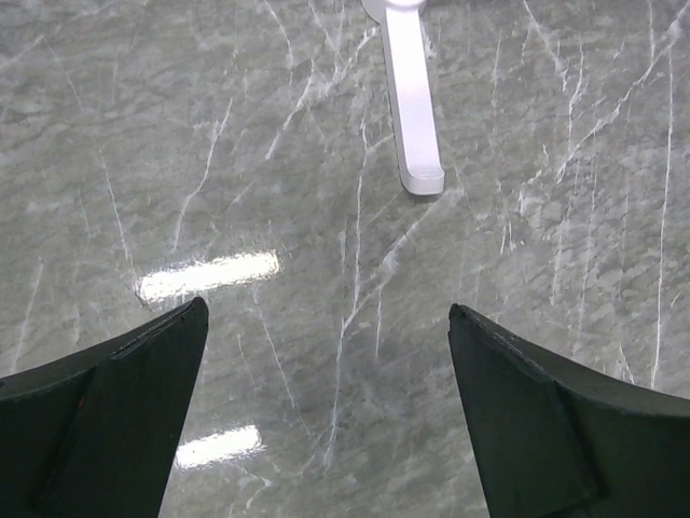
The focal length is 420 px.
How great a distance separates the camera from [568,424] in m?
0.07

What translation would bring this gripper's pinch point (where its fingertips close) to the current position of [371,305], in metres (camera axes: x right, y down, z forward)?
(0.028, 0.018, 0.192)

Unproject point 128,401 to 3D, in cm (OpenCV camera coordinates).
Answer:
(-5.0, 3.2, 9.7)

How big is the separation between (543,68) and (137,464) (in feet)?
1.44

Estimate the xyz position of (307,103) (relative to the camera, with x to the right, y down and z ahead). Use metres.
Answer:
(-0.030, -0.133, 0.353)

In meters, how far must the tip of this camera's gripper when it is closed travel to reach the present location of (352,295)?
0.19

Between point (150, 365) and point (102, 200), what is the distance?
0.26 m

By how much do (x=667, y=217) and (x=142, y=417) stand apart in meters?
0.46

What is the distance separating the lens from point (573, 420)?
0.07 meters

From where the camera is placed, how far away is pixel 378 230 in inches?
13.75

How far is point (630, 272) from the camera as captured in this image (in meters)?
0.38

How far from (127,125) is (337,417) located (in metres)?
0.28

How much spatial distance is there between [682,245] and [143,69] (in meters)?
0.50

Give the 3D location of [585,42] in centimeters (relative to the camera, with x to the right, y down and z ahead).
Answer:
(23.3, -21.0, 40.1)

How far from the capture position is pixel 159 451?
113 mm

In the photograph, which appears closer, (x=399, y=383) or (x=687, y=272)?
(x=399, y=383)

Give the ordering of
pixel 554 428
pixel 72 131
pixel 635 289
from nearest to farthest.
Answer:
pixel 554 428 < pixel 72 131 < pixel 635 289

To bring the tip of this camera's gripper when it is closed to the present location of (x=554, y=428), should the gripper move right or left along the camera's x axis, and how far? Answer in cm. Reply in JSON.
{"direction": "right", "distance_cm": 4.4}

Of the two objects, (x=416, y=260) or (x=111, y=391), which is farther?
(x=416, y=260)

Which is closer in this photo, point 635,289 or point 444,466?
point 444,466

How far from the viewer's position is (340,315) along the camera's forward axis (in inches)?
13.27

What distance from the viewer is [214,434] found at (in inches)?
12.36

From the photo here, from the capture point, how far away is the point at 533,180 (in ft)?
1.23

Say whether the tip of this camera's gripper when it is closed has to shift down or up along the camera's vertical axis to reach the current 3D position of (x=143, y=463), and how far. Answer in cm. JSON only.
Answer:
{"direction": "down", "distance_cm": 3.3}

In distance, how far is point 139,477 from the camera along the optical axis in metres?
0.10

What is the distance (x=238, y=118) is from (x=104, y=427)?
29.9cm

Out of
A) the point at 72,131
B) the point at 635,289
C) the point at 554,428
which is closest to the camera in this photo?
the point at 554,428
